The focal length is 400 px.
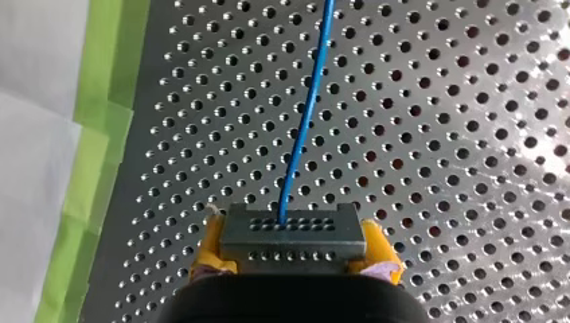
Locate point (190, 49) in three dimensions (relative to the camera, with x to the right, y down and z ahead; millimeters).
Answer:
(-75, -96, 314)

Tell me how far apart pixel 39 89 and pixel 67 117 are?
0.04 metres

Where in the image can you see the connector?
(293,232)

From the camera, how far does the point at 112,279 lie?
1.178 ft

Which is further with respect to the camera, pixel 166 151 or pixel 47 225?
pixel 47 225

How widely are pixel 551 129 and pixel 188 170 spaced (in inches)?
10.54

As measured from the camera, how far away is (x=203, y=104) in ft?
1.04

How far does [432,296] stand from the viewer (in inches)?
12.18

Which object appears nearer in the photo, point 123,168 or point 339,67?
point 339,67

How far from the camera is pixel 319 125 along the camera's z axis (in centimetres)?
30.5

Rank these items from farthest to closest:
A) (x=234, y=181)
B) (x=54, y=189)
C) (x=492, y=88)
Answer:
(x=54, y=189) > (x=234, y=181) > (x=492, y=88)

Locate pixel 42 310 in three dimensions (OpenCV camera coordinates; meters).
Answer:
(-0.228, 0.128, 0.379)

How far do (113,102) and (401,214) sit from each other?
0.806 ft

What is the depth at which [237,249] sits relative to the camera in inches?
4.79

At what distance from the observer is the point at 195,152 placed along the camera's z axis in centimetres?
32.6

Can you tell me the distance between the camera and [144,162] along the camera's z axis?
33.6cm

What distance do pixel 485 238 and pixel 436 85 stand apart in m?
0.12

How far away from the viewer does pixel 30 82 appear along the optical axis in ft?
1.13
